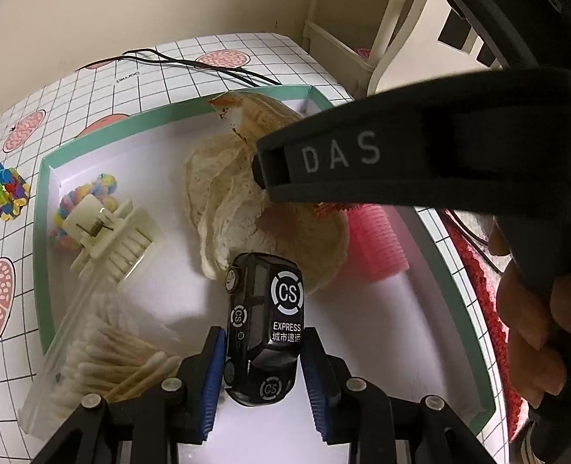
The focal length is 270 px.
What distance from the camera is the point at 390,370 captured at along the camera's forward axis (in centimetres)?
13.7

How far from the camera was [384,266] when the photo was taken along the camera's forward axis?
0.477 ft

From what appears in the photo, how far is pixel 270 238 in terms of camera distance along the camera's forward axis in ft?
0.45

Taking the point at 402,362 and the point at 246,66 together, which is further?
the point at 246,66

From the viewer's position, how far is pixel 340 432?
5.7cm

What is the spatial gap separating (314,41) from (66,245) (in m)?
0.49

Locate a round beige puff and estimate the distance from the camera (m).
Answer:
(226, 202), 0.119 m

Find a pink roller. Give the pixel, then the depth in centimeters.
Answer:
(375, 242), 15.1 centimeters

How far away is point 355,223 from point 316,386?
0.332 ft

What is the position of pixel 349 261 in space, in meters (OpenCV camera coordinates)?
(0.040, 0.018, 0.165)

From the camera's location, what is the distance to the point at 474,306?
6.86 inches

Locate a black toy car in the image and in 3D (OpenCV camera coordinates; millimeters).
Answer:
[265,315], at (-7, 32, 100)

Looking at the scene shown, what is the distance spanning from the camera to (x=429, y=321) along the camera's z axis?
0.514ft

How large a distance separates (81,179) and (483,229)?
1.225 feet

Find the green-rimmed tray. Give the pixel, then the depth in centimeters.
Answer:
(43,211), 12.2 centimeters

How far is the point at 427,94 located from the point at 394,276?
155 mm

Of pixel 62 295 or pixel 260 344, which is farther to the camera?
pixel 62 295

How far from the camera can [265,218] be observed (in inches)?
5.41

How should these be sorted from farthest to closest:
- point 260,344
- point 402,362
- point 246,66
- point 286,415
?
point 246,66 > point 402,362 > point 286,415 > point 260,344

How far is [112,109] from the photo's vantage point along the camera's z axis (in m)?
0.21

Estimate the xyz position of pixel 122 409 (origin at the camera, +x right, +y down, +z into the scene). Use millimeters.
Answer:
(-48, 52, 56)
